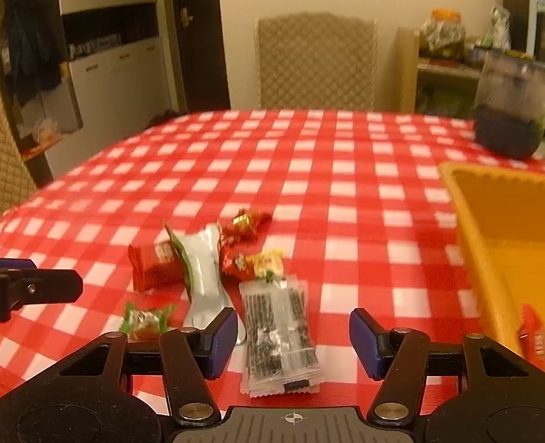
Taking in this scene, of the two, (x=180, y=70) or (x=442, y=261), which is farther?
(x=180, y=70)

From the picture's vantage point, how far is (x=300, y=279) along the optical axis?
0.258 metres

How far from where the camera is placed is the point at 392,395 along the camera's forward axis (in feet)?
0.196

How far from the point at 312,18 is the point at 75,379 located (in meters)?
1.199

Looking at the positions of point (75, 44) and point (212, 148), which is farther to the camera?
point (75, 44)

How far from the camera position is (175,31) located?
9.034 ft

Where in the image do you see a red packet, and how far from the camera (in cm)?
(535, 339), 12.6 cm

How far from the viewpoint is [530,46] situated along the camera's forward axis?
740 mm

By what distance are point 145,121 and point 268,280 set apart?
287.4cm

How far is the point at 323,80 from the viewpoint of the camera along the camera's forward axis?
1086 mm

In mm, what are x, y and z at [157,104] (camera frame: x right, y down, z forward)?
(-1076, -1093, 2857)

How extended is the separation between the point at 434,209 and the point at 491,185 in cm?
7.6

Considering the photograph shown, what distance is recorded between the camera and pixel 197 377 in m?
0.069

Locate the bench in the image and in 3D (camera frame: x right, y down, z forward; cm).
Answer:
(294, 159), at (2.9, -8.2, 43.4)

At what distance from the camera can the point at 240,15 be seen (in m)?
1.214

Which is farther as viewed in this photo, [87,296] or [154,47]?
[154,47]

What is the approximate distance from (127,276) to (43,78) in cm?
219.3

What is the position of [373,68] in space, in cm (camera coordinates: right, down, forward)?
(33.8, -53.0, 102.5)

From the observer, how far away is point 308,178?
15.40 inches
